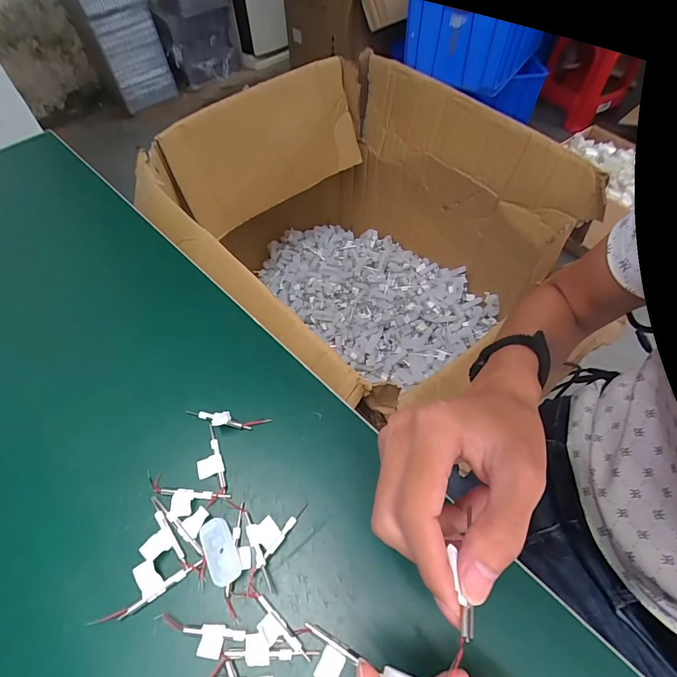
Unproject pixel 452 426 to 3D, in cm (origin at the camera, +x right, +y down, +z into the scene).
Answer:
(5.7, 4.4, 19.8)

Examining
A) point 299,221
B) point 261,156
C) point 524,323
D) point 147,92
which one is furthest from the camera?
point 147,92

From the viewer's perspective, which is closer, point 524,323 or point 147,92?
point 524,323

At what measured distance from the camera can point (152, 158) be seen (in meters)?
0.556

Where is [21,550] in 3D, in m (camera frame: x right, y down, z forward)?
(-0.228, 0.153, 0.284)

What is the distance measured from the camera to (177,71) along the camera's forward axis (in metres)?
1.428

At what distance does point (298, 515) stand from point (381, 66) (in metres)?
0.706

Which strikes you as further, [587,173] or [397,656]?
[587,173]

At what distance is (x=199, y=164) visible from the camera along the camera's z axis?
664 mm

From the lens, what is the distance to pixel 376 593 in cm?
26.7

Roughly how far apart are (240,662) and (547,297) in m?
0.389

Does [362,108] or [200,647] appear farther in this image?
[362,108]

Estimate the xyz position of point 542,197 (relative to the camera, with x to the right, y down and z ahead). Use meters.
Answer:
(0.297, -0.205, 0.574)

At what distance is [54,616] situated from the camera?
0.851ft

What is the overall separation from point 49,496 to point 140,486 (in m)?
0.071

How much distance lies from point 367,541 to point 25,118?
4.335 ft

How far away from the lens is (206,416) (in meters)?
0.339

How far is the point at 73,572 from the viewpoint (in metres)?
0.275

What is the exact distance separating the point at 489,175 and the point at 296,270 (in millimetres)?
412

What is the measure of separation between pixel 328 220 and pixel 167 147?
0.391 metres

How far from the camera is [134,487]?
1.012 feet

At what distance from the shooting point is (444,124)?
63.4 centimetres

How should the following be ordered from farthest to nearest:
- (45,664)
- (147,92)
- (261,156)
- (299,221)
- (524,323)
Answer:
(147,92) > (299,221) > (261,156) > (524,323) > (45,664)
